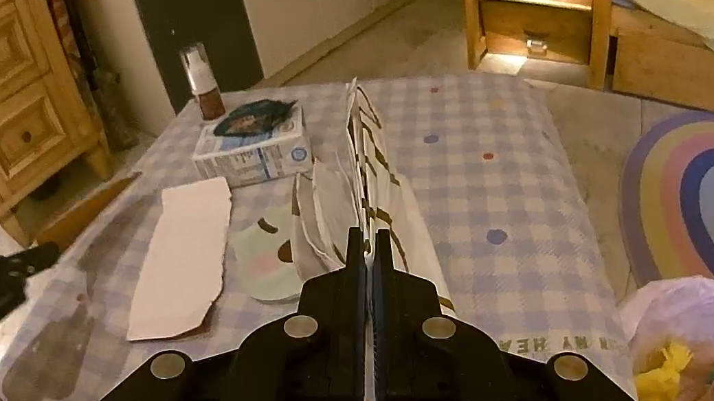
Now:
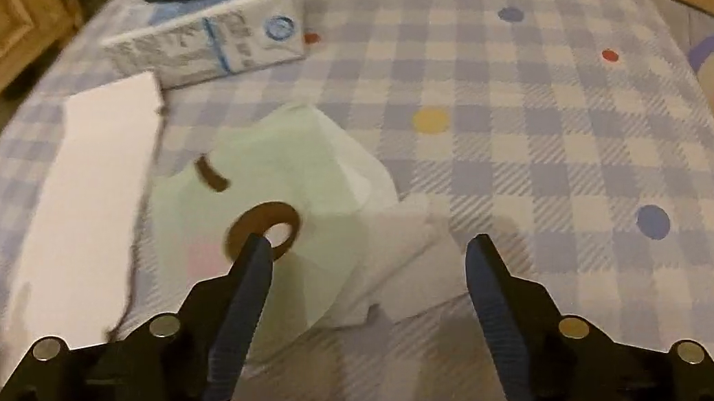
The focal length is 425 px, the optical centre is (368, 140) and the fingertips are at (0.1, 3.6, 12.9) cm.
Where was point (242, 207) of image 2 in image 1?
[284, 240]
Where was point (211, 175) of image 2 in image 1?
[267, 226]
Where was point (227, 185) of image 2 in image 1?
[276, 230]
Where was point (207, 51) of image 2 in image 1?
[258, 166]
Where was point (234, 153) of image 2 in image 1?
[278, 218]
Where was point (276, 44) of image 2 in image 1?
[296, 163]
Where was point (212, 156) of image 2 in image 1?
[266, 218]
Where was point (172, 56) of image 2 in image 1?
[237, 168]
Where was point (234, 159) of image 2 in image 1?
[278, 220]
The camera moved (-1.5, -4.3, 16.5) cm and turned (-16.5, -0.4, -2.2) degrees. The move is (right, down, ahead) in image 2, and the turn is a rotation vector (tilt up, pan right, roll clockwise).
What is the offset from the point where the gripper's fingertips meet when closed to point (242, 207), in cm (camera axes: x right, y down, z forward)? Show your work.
Same point in image 1: (284, 240)
Lens distortion: small
Corrected for the turn = (284, 240) rotated by (16.5, 0.4, 2.2) degrees = (288, 113)
Disparity in y = 113 - 207 = -94 px
Pixels from centre = 113 - 140 = -27 px
Depth = (focal length * move down - pixels from centre * move ahead) / disparity = (425 * (-4.3) - (-27) * 16.5) / (-94) = (-1827.5 - (-445.5)) / (-94) = -1382 / (-94) = 14.7 cm
Right of the camera: about -4.5 cm
Down from the camera: about 2.4 cm
Offset = (right, down, depth) - fingertips = (-4.5, 2.4, 14.7) - (0.1, 3.6, 12.9) = (-4.6, -1.2, 1.8) cm
Would the fingertips close on that exact spot? no
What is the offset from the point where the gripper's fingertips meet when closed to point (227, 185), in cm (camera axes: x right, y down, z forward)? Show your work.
Same point in image 1: (276, 230)
Lens distortion: small
Corrected for the turn = (276, 230) rotated by (16.5, 0.4, 2.2) degrees = (280, 103)
Disparity in y = 103 - 185 = -82 px
Pixels from centre = 103 - 140 = -37 px
Depth = (focal length * move down - pixels from centre * move ahead) / disparity = (425 * (-4.3) - (-37) * 16.5) / (-82) = (-1827.5 - (-610.5)) / (-82) = -1217 / (-82) = 14.8 cm
Right of the camera: about -5.1 cm
Down from the camera: about 1.7 cm
Offset = (right, down, depth) - fingertips = (-5.1, 1.7, 14.8) - (0.1, 3.6, 12.9) = (-5.2, -1.9, 1.9) cm
Would the fingertips close on that exact spot? no
